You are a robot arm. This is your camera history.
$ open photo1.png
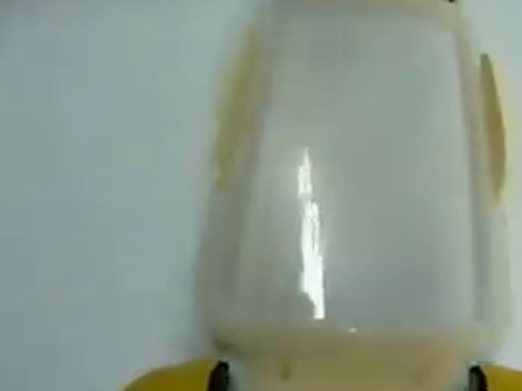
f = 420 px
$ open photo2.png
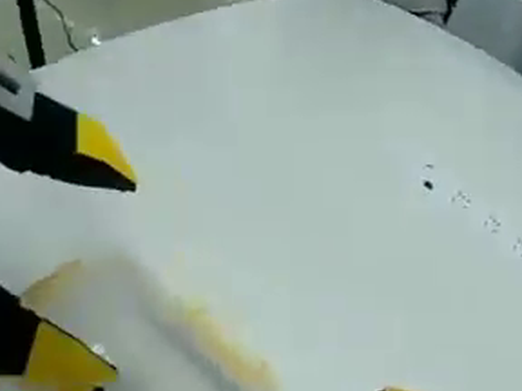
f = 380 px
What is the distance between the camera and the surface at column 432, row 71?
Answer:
Approx. 58.5 centimeters
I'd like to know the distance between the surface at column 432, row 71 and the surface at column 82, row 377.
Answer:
Approx. 65.5 centimeters
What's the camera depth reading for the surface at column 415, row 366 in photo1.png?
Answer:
Approx. 12.2 centimeters
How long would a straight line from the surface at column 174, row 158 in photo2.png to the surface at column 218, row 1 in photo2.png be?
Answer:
Approx. 302.2 centimeters
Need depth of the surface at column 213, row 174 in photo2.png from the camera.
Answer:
Approx. 35.1 centimeters
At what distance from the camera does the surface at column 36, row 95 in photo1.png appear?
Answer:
Approx. 19.9 centimeters
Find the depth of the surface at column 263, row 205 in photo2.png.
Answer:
Approx. 33.1 centimeters
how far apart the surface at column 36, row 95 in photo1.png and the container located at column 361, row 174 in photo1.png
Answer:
Approx. 17.4 centimeters
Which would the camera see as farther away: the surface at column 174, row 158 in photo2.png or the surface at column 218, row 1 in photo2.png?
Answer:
The surface at column 218, row 1 in photo2.png
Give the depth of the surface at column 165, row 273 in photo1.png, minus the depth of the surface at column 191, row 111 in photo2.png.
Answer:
-26.3 centimeters
